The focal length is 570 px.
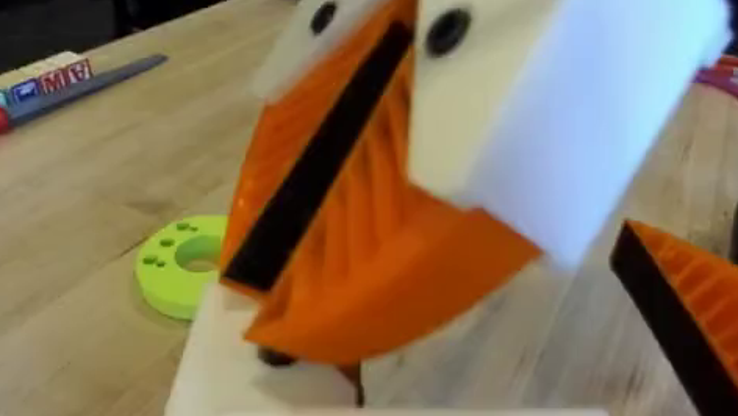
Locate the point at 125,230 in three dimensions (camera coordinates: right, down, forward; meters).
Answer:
(-0.185, 0.017, 0.428)

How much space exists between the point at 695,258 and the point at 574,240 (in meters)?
0.03

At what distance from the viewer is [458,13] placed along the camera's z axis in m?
0.11

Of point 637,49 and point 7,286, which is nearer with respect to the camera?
point 637,49

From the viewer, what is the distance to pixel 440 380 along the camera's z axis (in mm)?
341

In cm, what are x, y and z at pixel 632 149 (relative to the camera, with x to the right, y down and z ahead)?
(5.1, -1.1, 11.2)

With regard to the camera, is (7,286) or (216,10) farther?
(216,10)

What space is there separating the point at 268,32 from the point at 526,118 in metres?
0.72

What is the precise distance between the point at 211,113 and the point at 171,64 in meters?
0.13

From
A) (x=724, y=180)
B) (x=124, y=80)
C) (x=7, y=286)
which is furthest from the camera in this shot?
(x=124, y=80)

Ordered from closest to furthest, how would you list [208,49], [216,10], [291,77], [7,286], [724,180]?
[291,77], [7,286], [724,180], [208,49], [216,10]

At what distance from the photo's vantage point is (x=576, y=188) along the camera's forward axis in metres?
0.11

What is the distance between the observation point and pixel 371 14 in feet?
0.50

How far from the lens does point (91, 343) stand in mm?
344

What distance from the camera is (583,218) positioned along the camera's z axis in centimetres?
11.2

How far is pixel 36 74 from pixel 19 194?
169 mm

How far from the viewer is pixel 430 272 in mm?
109

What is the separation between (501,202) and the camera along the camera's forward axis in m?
0.10

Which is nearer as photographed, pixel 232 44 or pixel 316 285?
pixel 316 285

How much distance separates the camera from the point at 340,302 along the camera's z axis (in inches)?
4.52

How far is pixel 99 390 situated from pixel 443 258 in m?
0.28

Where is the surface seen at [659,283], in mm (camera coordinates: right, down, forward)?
(59, 15, 117)
